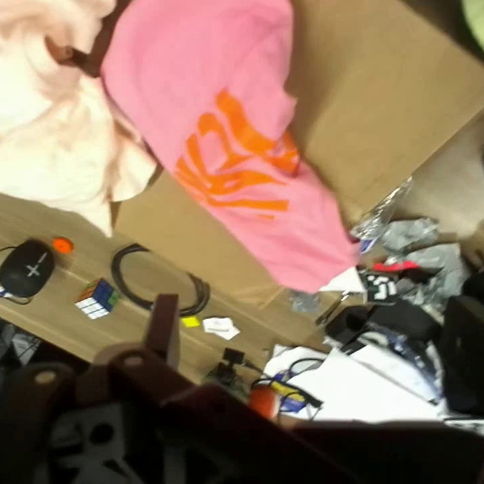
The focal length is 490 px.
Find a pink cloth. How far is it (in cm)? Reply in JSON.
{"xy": [195, 68], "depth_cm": 38.5}
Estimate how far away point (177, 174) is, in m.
0.460
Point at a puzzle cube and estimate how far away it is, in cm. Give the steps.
Location: (97, 300)
Edge pixels: (85, 313), (110, 286)
Size in pixels = √((110 - 85)² + (313 - 286)²) = 37 px
Actual size ≈ 8.5 cm
Depth = focal length · actual size / size in pixels = 490 · 8.5 / 37 = 112.6 cm
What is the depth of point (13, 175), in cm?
46.7
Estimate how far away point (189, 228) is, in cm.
54.2
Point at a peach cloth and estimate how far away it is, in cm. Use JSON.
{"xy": [48, 143], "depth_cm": 44.1}
